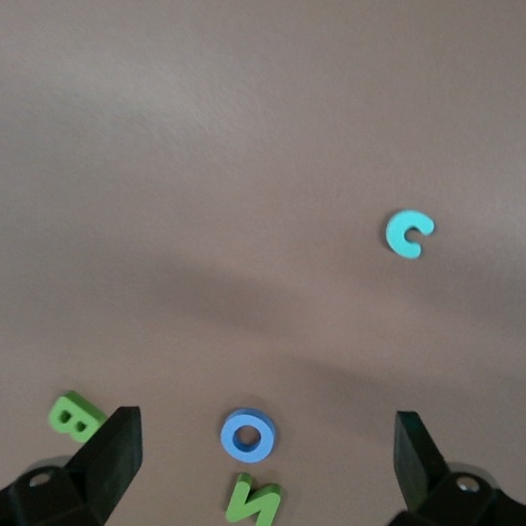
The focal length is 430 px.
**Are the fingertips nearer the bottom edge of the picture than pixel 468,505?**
No

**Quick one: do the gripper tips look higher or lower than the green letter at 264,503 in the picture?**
Higher

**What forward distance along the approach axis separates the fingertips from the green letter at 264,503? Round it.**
Approximately 10 cm

